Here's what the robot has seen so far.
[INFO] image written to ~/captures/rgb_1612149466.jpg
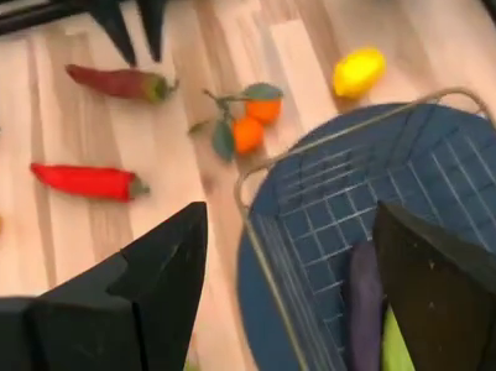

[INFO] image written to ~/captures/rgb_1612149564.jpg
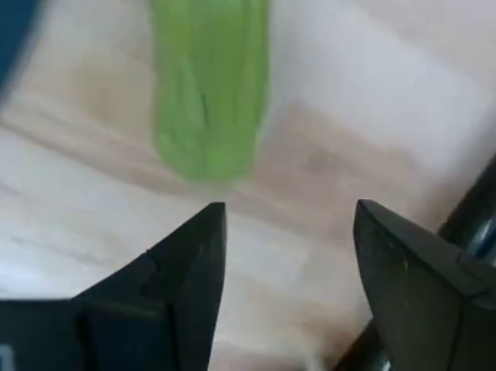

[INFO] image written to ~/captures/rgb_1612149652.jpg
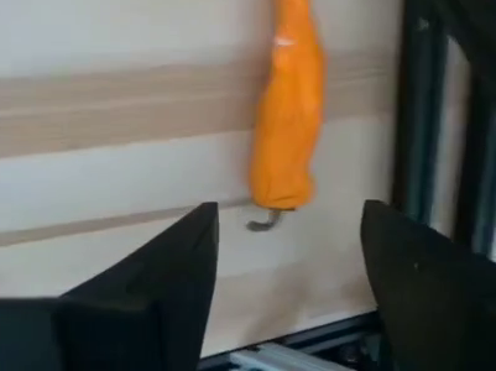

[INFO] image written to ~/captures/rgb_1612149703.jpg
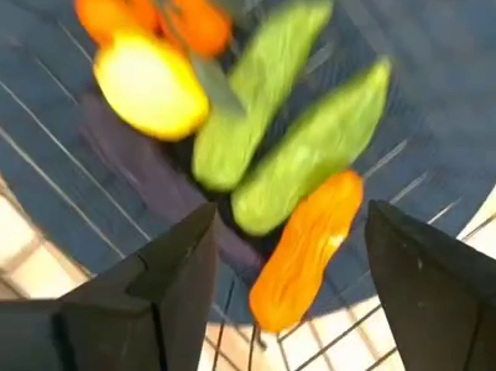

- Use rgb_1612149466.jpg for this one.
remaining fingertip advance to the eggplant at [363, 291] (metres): 0.207
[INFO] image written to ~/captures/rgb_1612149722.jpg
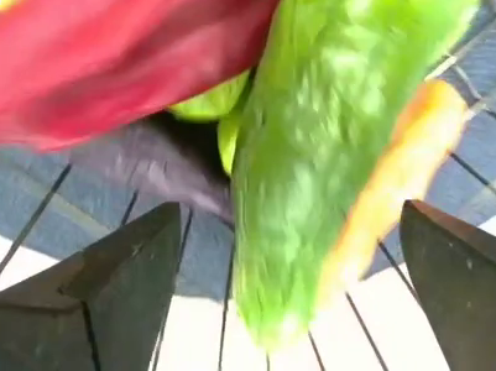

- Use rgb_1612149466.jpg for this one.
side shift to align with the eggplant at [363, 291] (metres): right by 0.090
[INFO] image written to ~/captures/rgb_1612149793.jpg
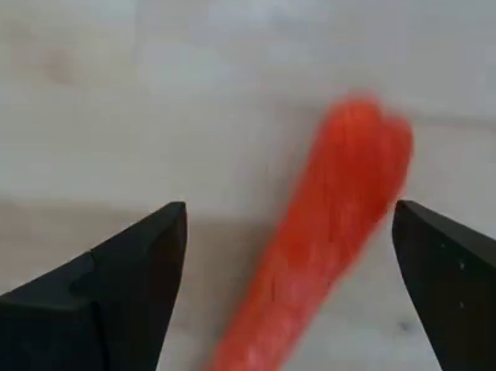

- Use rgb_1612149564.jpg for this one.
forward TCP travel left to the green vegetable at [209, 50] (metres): 0.058
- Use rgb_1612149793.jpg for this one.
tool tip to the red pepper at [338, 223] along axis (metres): 0.022
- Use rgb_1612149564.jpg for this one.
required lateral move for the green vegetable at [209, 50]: left
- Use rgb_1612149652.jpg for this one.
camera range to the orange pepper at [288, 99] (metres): 0.195
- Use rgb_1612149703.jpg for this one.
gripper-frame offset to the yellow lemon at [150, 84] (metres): left by 0.066, then up by 0.013, then forward by 0.117
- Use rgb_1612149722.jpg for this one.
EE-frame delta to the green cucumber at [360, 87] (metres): right by 0.014, then up by 0.037, then back by 0.005
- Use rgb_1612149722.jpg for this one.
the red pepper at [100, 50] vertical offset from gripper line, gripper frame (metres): up by 0.045
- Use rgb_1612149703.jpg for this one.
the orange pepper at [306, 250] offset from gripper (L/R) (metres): right by 0.021
